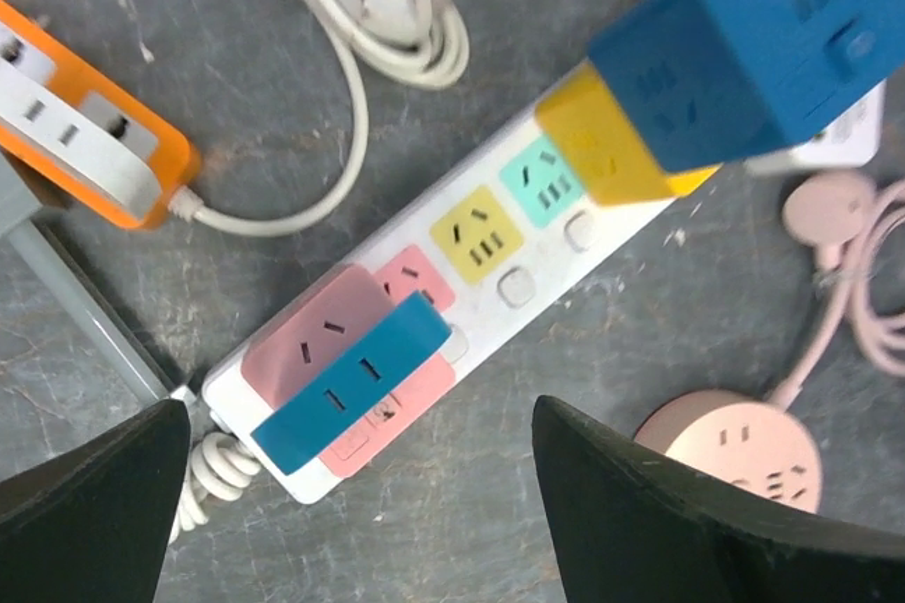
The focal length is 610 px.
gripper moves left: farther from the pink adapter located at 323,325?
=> no
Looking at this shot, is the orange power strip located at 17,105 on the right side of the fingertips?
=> no
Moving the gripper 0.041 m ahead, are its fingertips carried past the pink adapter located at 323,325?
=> no
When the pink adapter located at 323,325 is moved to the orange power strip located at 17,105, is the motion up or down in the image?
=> up
